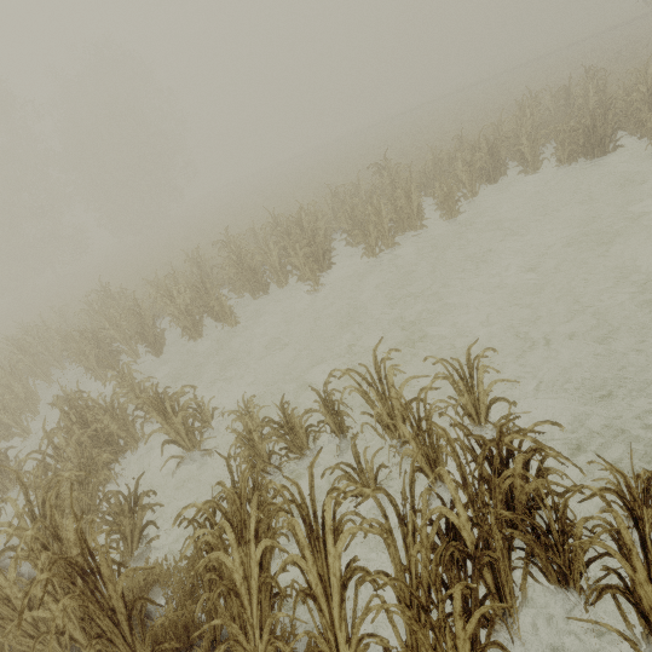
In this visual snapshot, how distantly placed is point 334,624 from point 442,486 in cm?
191

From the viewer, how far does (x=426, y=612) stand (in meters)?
2.37

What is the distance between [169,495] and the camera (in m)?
6.58

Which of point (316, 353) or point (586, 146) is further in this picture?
point (586, 146)

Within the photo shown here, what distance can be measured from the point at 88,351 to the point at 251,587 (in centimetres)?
921

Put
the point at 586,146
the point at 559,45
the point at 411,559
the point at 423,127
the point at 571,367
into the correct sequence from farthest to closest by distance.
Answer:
the point at 559,45 > the point at 423,127 > the point at 586,146 > the point at 571,367 > the point at 411,559

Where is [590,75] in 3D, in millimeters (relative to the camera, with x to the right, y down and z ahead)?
(8773, -8325, 13006)

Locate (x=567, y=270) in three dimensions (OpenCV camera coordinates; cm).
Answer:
(483, -112, 787)

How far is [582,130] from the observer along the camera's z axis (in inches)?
421

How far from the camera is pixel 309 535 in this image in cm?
305

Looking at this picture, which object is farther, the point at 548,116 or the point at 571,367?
the point at 548,116

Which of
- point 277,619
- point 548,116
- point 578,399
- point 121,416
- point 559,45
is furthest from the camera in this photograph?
point 559,45

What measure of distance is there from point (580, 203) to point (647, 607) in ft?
33.7

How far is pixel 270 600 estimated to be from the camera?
332 centimetres

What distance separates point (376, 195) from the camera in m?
11.4

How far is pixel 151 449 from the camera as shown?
305 inches

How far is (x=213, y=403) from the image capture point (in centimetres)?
840

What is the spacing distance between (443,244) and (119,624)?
34.5ft

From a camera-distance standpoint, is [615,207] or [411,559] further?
[615,207]

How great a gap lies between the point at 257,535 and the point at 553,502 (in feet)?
7.60

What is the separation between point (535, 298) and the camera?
7.49m

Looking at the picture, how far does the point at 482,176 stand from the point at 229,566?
40.8ft
